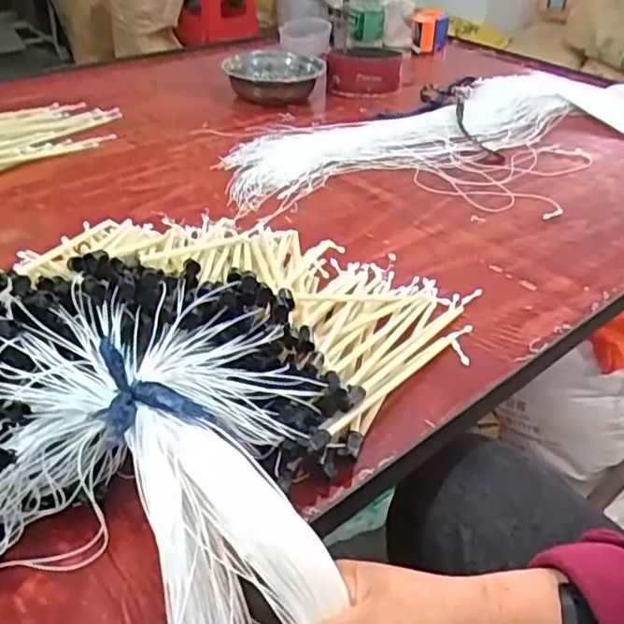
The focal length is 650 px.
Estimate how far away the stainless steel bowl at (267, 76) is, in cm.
103.9
